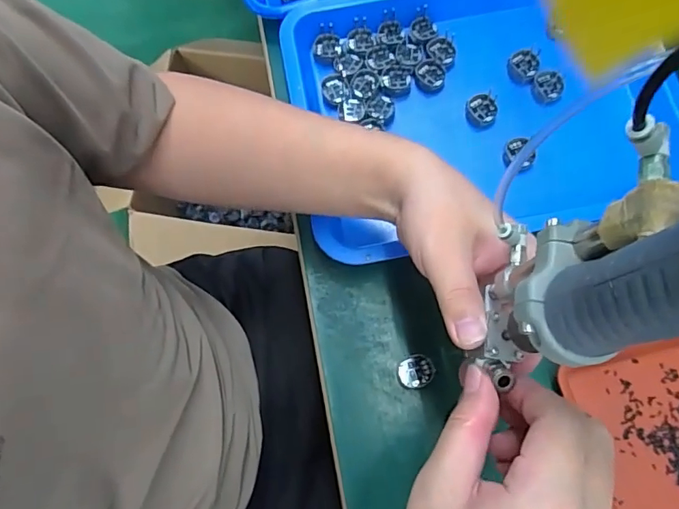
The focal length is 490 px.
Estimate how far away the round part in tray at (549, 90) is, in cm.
44.4
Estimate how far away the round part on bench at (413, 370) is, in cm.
38.7
